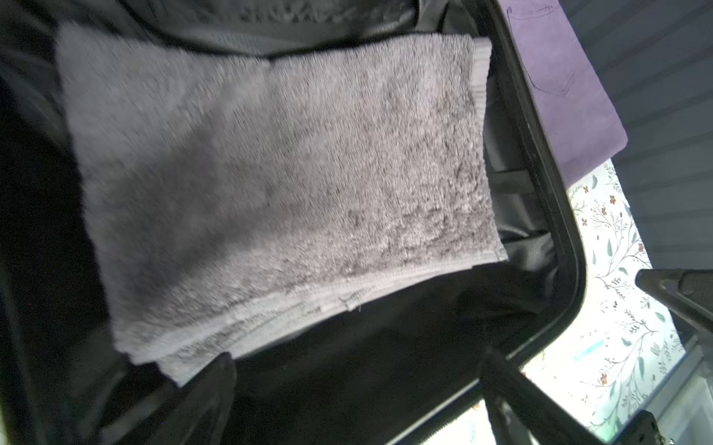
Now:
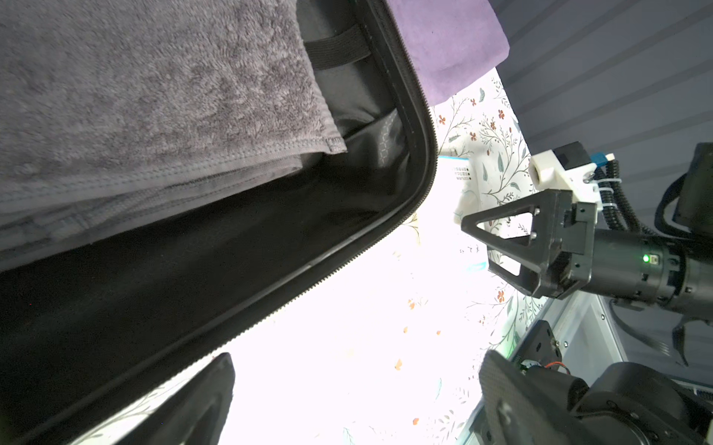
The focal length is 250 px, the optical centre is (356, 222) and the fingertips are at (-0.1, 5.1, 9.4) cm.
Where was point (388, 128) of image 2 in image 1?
[541, 244]
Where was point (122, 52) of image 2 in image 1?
[393, 200]
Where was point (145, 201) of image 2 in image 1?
[385, 285]
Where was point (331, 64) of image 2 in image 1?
[497, 192]
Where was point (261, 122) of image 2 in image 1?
[463, 243]
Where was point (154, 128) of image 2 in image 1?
[401, 244]
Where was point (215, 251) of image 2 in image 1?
[400, 314]
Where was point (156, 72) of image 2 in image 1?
[409, 212]
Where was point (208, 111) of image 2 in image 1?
[434, 236]
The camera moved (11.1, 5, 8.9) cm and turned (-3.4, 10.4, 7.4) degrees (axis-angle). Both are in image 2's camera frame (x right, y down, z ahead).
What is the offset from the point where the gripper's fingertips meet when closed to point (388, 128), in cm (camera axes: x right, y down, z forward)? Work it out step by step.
Same point in image 1: (541, 244)
Lens distortion: small
With the camera's turn undone = (541, 244) rotated by (3.4, -10.4, -7.4) degrees = (479, 209)
Disparity in x = 479 - 388 = 91 px
Pixels from centre = 479 - 356 = 123 px
Depth = (focal length * move right - pixels from centre * move ahead) / disparity = (250 * 11.1 - 123 * 8.9) / 91 = (2775 - 1094.7) / 91 = 1680.3 / 91 = 18.5 cm
Right of the camera: about 2.4 cm
Down from the camera: about -6.6 cm
Offset = (right, down, depth) - fingertips = (2.4, -6.6, 18.5) - (-0.1, 5.1, 9.4) = (2.5, -11.7, 9.1) cm
Is that point where the fingertips would close? no
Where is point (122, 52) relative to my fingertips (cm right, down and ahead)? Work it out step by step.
Same point in image 1: (393, 200)
Lens distortion: small
With the camera's turn undone = (393, 200) rotated by (3.4, -10.4, -7.4) degrees = (343, 184)
Disparity in x = 343 - 122 = 221 px
Pixels from centre = 343 - 356 = -13 px
Depth = (focal length * move right - pixels from centre * move ahead) / disparity = (250 * 11.1 - (-13) * 8.9) / 221 = (2775 - (-115.7)) / 221 = 2890.7 / 221 = 13.1 cm
Right of the camera: about -12.3 cm
Down from the camera: about -8.4 cm
Offset = (right, down, depth) - fingertips = (-12.3, -8.4, 13.1) - (-0.1, 5.1, 9.4) = (-12.2, -13.5, 3.7) cm
Is that point where the fingertips would close? no
